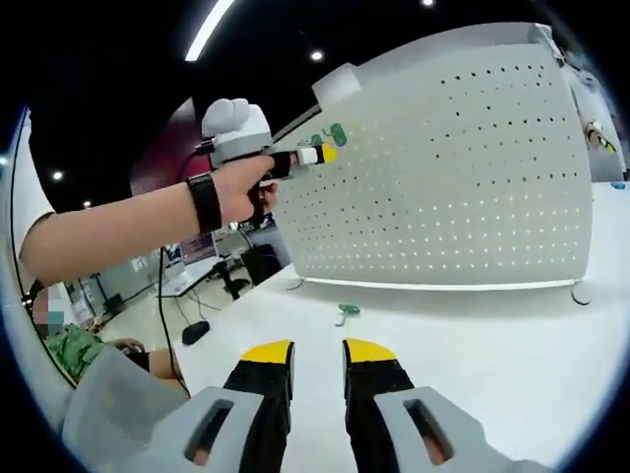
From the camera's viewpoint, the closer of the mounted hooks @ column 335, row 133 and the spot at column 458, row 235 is the spot at column 458, row 235.
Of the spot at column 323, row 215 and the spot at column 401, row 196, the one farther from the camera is the spot at column 323, row 215.
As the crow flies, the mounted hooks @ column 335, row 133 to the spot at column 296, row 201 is 19.5 centimeters.
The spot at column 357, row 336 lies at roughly 31.0 centimeters from the camera.
